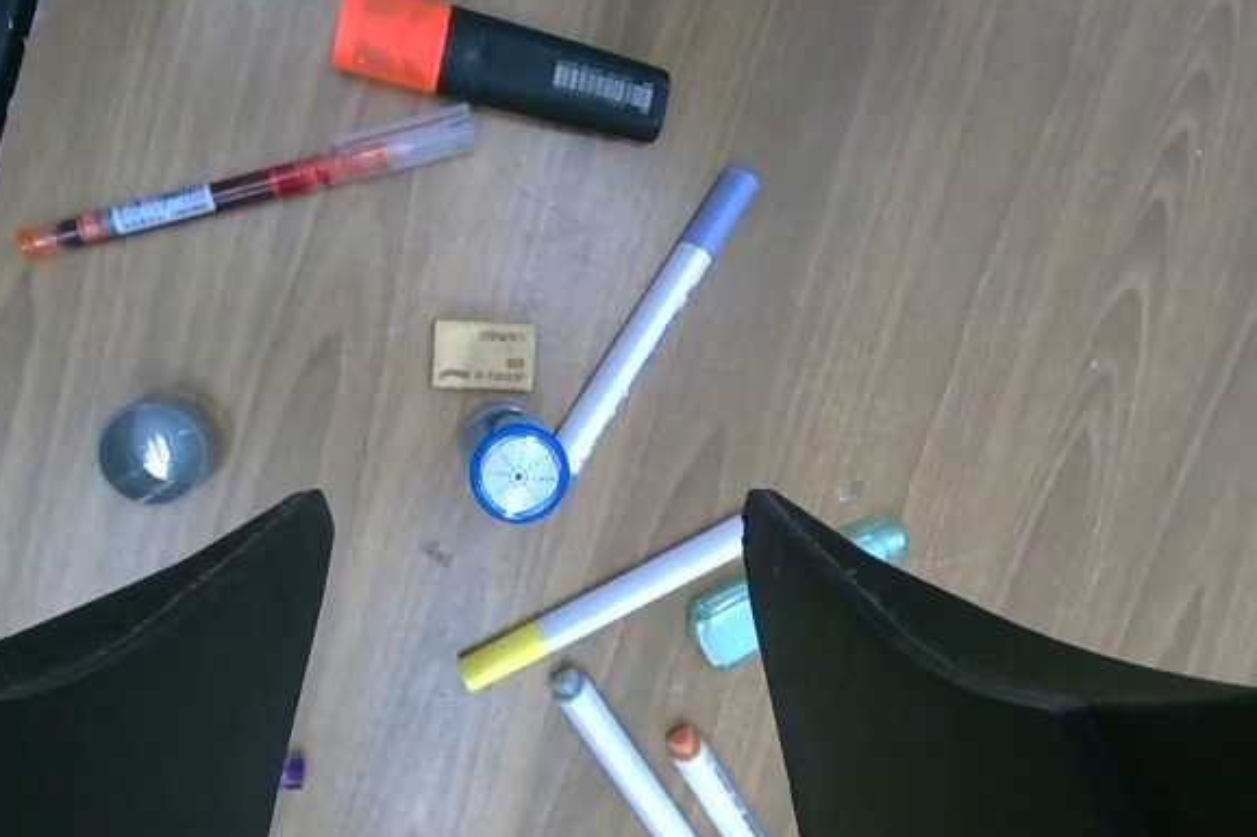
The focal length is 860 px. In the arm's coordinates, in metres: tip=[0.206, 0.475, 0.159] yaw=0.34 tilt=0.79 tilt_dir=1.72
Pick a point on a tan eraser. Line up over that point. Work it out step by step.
Tan eraser: pixel (481, 355)
Spot straight below the gripper: (484, 440)
Offset right in the picture: about 0.003 m
Offset up in the picture: about 0.021 m
Picture right, in the arm's axes = (cos(yaw), sin(yaw)) = (cos(0.34), sin(0.34)) = (0.943, 0.333)
Picture up, in the arm's axes = (-sin(yaw), cos(yaw)) = (-0.333, 0.943)
Move = offset right * picture right + offset up * picture up = 0.003 * (0.943, 0.333) + 0.021 * (-0.333, 0.943) = (-0.004, 0.021) m
Target = tip + move = (0.206, 0.475) + (-0.004, 0.021) = (0.202, 0.496) m
Length of the move = sqrt((-0.004)^2 + 0.021^2) = 0.021 m
Lined up before moving (within 0.02 m)? 0.021 >= 0.02, so no
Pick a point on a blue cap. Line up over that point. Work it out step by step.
Blue cap: pixel (738, 185)
Spot straight below the gripper: (484, 440)
Offset right in the picture: about 0.091 m
Offset up in the picture: about 0.076 m
Picture right, in the arm's axes = (cos(yaw), sin(yaw)) = (cos(0.34), sin(0.34)) = (0.943, 0.333)
Picture up, in the arm's axes = (-sin(yaw), cos(yaw)) = (-0.333, 0.943)
Move = offset right * picture right + offset up * picture up = 0.091 * (0.943, 0.333) + 0.076 * (-0.333, 0.943) = (0.061, 0.102) m
Target = tip + move = (0.206, 0.475) + (0.061, 0.102) = (0.267, 0.577) m
Length of the move = sqrt(0.061^2 + 0.102^2) = 0.119 m
Lined up before moving (within 0.02 m)? 0.119 >= 0.02, so no
